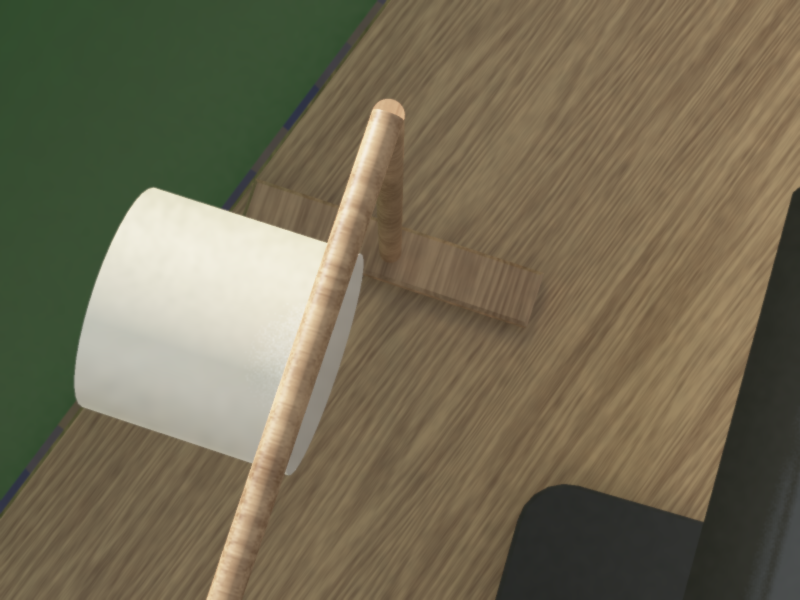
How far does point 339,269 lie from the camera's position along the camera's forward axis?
2.302ft

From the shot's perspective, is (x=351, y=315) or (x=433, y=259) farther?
(x=433, y=259)

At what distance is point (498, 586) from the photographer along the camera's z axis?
1052 mm

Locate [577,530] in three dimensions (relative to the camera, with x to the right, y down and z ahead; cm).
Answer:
(9.2, 11.9, 104.3)

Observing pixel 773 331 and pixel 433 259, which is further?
pixel 433 259

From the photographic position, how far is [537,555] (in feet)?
3.42

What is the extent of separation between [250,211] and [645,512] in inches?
10.18

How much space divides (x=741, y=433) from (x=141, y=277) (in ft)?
1.05

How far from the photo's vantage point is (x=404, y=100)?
3.547ft

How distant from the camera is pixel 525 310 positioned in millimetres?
1054

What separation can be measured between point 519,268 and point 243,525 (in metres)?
0.40

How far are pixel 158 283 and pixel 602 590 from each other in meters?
0.39

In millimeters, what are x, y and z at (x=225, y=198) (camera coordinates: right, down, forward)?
(-170, -99, 1969)

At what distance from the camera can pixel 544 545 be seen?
41.03 inches

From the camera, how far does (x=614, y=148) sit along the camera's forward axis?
1078 mm

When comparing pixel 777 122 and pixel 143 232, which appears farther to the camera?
pixel 777 122

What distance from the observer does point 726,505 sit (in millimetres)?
911

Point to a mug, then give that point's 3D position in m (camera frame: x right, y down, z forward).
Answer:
(203, 325), at (-0.072, 0.009, 0.736)
